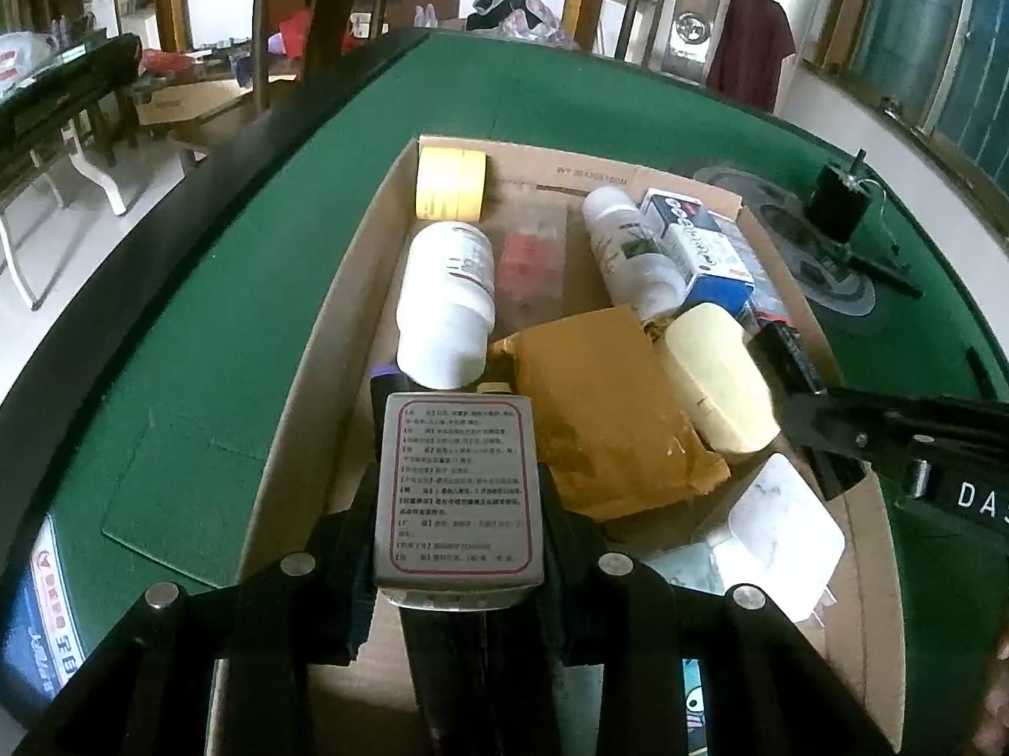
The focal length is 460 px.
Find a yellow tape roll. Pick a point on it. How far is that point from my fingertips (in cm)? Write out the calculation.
Where the fingertips would meet: at (449, 484), depth ~ 13.1 cm
Yellow tape roll: at (451, 175), depth ~ 20.6 cm
Ahead = object depth - fingertip depth = 20.6 - 13.1 = 7.5 cm
Right of the fingertips ~ 0.1 cm
Down from the fingertips ~ -12.5 cm
Total distance = sqrt(ahead**2 + right**2 + down**2) = sqrt(7.5**2 + 0.1**2 + (-12.5)**2) = 14.6 cm
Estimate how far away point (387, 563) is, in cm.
8.5
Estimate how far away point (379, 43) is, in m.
0.489
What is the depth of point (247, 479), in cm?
14.0
